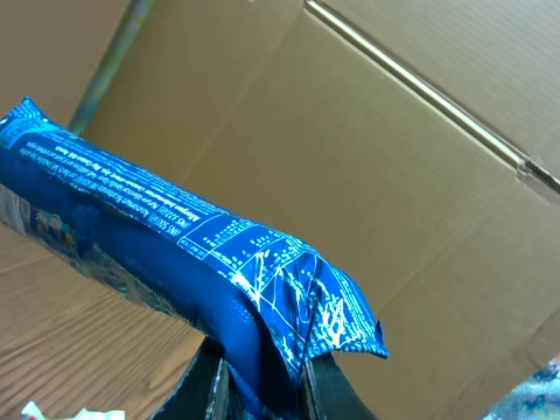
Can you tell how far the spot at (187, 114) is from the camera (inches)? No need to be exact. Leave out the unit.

24

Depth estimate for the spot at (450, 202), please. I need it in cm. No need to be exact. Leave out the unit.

55

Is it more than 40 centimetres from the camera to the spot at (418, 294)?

Yes

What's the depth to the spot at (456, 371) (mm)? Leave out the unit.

581

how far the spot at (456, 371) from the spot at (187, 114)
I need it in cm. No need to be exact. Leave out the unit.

58

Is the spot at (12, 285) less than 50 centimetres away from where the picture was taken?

Yes

